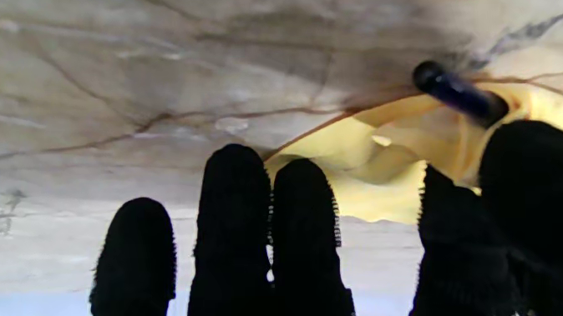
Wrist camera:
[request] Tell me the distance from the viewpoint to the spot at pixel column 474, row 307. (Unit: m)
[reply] Approximately 0.104m.
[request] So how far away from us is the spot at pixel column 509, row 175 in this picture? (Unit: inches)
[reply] The depth is 2.9in.
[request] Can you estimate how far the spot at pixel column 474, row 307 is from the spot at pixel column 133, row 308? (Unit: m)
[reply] 0.080m
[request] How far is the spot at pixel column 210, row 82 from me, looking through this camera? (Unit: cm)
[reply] It's 9.6cm away.
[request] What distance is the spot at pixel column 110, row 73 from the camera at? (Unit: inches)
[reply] I'd say 3.6in.
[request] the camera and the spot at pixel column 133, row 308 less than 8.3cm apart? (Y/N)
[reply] N
